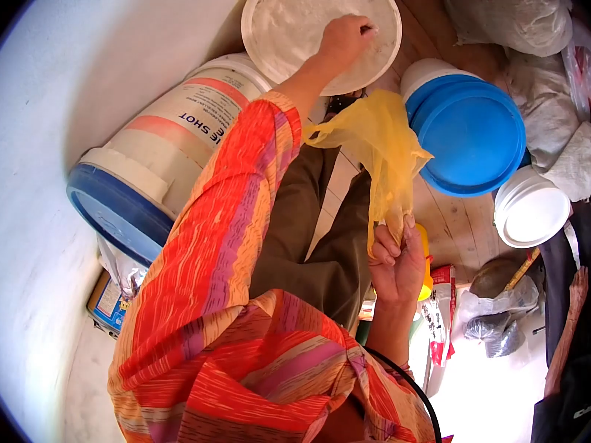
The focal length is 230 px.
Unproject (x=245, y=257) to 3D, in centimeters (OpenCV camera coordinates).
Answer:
(-4.1, 2.9, 18.0)

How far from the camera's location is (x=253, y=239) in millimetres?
193

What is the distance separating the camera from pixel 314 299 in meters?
0.475

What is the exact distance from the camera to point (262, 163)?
0.231 meters

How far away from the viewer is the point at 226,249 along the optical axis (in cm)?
16.3

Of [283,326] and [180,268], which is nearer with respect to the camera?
[180,268]

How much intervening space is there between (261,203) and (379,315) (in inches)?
8.70

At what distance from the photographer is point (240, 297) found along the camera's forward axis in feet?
0.508

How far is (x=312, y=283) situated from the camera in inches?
19.28

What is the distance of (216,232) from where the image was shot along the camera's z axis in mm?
167

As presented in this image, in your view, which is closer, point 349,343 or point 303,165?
point 349,343

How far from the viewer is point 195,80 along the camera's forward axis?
1.176ft

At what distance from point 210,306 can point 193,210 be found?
87 mm

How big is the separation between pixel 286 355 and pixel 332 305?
0.334 meters

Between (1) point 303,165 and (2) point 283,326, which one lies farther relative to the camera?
(1) point 303,165

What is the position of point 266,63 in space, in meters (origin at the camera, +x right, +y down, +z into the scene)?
(-0.067, -0.354, 0.416)

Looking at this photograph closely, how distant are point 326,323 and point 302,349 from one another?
1.95 inches

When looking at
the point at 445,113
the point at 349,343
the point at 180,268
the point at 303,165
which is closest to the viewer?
the point at 180,268

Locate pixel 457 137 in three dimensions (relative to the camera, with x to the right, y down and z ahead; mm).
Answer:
(356, -187, 380)

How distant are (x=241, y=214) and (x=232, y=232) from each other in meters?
0.019

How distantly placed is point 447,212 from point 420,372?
4.322 ft

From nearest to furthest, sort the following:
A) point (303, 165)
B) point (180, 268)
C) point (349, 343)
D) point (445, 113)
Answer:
point (180, 268) < point (349, 343) < point (445, 113) < point (303, 165)

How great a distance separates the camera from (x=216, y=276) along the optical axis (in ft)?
0.503
